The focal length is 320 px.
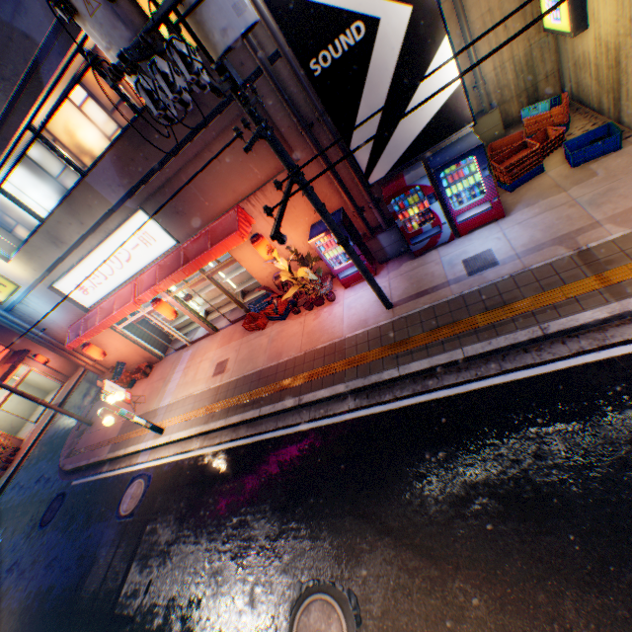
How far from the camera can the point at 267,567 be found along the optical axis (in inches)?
243

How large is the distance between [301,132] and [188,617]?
35.8ft

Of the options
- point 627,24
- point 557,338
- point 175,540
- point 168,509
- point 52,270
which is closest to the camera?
point 557,338

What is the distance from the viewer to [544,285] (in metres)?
6.22

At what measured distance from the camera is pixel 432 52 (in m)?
6.37

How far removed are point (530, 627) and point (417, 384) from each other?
147 inches

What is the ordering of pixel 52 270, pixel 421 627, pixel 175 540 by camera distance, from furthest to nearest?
1. pixel 52 270
2. pixel 175 540
3. pixel 421 627

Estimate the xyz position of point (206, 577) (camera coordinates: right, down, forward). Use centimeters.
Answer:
(-235, 563, 681)

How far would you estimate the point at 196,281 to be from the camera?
11750 mm

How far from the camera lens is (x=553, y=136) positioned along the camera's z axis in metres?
8.59

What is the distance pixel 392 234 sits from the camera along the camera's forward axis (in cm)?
908

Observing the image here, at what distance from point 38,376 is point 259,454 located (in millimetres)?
24496

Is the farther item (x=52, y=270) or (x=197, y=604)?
(x=52, y=270)

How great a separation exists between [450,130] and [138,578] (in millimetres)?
13239

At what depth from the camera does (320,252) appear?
9.16 m

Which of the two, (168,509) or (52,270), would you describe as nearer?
(168,509)

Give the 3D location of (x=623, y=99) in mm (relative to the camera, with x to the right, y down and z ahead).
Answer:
(6917, -4874, 7105)

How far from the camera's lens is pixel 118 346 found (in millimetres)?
14812

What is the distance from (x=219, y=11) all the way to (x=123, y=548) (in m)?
12.2

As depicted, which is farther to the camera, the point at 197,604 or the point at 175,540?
the point at 175,540

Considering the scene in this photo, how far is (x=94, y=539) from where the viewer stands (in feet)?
32.7

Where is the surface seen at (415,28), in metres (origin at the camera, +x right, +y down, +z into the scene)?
(1.93, -5.59, 6.13)

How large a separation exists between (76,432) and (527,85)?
2360 centimetres
